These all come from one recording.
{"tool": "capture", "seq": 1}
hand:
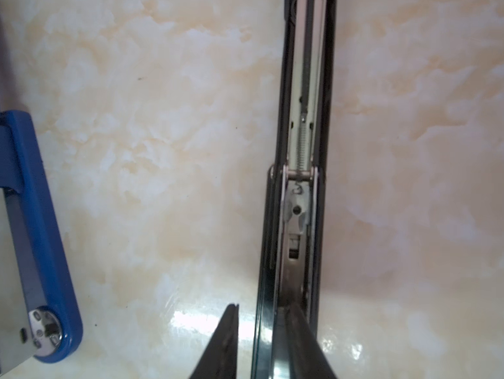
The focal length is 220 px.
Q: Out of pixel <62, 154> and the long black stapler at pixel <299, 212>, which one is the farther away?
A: Pixel <62, 154>.
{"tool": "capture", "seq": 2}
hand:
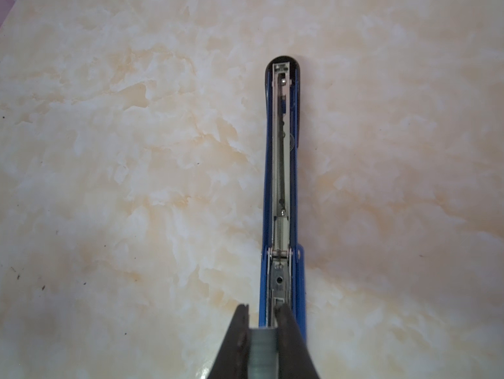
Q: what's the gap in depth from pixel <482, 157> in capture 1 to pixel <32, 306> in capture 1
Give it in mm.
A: 29 mm.
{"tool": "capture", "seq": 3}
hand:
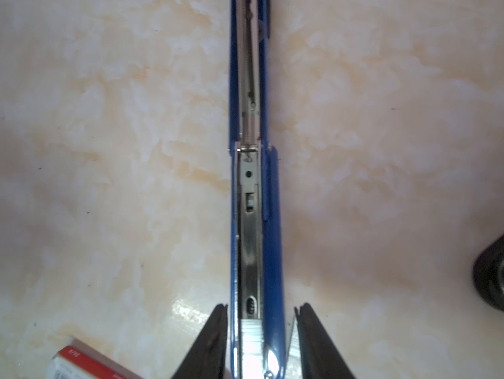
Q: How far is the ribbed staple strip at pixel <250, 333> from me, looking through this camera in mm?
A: 118 mm.
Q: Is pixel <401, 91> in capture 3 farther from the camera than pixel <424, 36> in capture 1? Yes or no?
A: Yes.
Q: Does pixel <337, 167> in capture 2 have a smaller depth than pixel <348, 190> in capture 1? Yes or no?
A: No.
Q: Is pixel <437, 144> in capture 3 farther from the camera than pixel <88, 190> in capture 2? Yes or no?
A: No.
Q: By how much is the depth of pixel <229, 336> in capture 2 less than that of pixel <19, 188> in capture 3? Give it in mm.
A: 120 mm.
